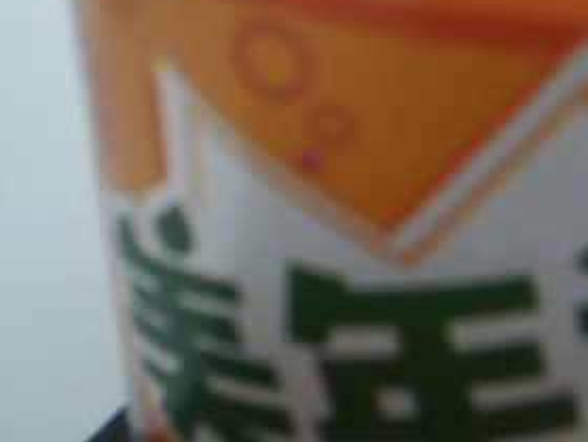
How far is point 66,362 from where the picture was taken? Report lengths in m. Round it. Approximately 0.23 m.
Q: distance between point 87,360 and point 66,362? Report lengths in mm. approx 4 mm
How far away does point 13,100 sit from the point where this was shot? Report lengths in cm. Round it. Close to 31 cm.
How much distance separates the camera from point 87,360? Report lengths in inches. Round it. Around 9 in.
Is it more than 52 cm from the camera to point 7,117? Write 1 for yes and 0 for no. 0
